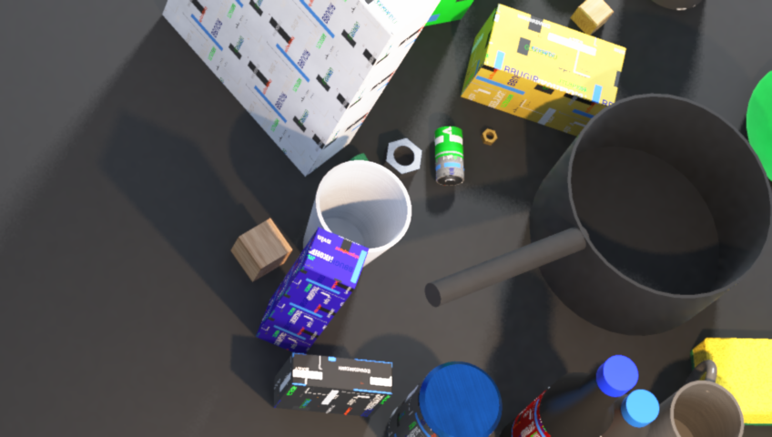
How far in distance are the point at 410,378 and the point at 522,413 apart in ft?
0.37

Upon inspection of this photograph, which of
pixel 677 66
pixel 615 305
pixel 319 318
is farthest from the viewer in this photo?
pixel 677 66

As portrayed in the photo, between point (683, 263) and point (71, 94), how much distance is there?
1.963ft

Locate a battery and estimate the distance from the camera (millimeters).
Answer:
(449, 156), 2081 millimeters

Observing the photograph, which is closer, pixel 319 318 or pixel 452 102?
pixel 319 318

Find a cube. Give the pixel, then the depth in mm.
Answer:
(592, 15), 2179 mm

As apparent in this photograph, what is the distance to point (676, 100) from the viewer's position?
2.07 meters

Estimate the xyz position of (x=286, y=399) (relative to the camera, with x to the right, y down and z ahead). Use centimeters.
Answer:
(-8.7, 15.7, 194.8)

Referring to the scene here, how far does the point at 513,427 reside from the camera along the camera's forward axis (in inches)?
77.82

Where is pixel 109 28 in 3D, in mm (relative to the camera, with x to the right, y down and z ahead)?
(-255, -175, 2064)

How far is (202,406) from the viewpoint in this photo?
1.96 metres

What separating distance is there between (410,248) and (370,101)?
160mm

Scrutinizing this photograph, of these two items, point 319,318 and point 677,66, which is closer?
point 319,318

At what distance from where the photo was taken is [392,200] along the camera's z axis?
198.8 cm

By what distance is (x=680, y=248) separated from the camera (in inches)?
84.10

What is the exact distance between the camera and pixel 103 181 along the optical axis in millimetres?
2007

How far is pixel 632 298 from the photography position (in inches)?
79.02

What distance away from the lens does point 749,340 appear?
6.825ft

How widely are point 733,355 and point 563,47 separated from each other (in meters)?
0.33
